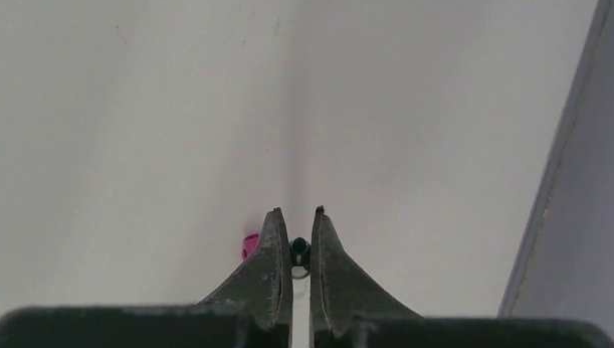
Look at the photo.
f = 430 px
How far from pixel [304, 102] is pixel [267, 249]? Answer in centimeters. Number only.

15.2

Please tell me whether pixel [572, 237] or pixel [267, 249] is farther from the camera.

pixel [572, 237]

What's the depth to pixel [605, 270]? Answer in centimeters. Number only.

29.2

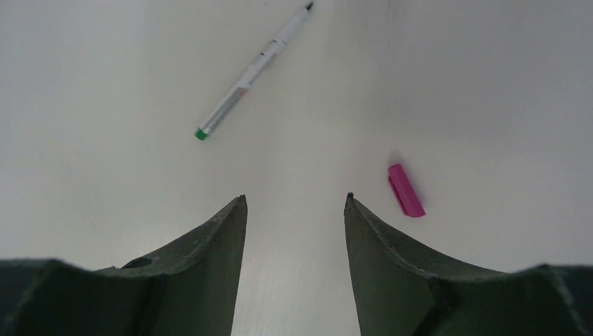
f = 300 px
How far from pixel [426, 267] is pixel [58, 229]? Answer in centimeters. Number only.

33.3

Please tell me whether pixel [330, 19] or pixel [60, 145] is farther from the camera.

pixel [60, 145]

What's the depth to pixel [463, 80]? Answer in centimeters. Number only.

21.4

